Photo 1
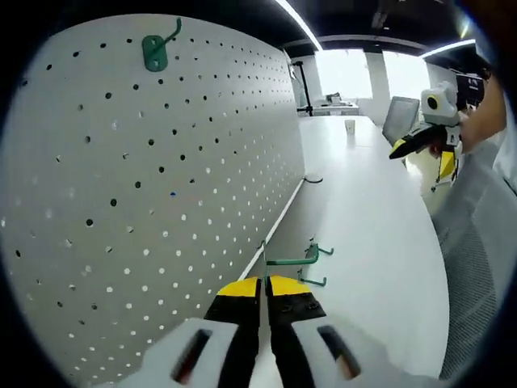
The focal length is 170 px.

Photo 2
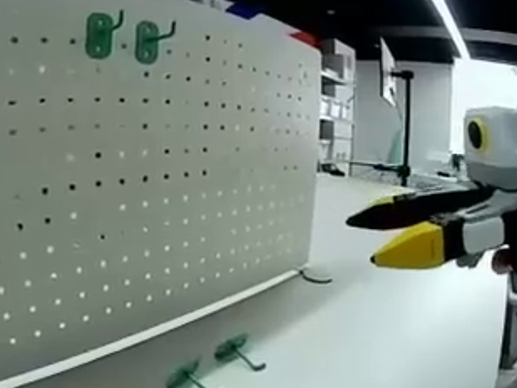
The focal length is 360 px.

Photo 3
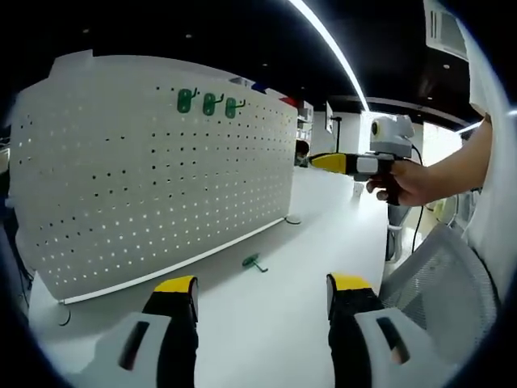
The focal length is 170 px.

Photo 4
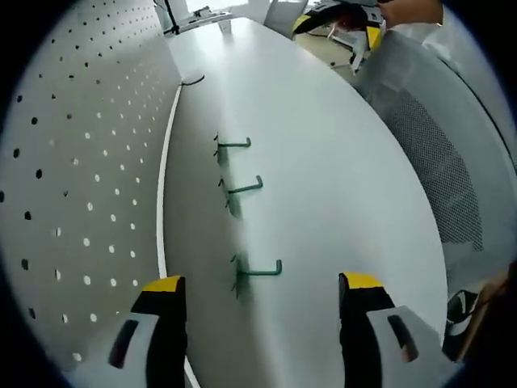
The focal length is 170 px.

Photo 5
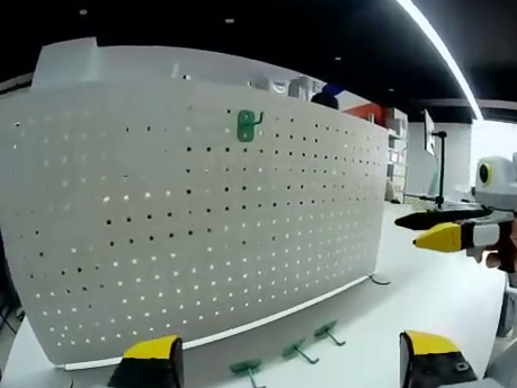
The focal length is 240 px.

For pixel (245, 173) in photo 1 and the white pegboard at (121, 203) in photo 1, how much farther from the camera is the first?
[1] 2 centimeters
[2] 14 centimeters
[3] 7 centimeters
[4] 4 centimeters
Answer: 2
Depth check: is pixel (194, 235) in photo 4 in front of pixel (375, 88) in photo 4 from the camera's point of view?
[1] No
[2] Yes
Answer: 2
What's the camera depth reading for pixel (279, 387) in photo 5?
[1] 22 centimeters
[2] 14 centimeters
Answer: 1
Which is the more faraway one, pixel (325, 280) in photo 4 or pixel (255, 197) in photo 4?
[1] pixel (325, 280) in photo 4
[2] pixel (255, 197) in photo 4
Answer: 2
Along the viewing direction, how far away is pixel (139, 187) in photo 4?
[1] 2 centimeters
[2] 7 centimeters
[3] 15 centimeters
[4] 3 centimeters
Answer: 3
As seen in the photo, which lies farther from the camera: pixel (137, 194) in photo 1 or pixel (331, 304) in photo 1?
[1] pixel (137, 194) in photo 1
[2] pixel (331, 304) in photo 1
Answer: 2
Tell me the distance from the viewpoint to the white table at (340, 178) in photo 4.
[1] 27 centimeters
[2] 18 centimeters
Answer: 2
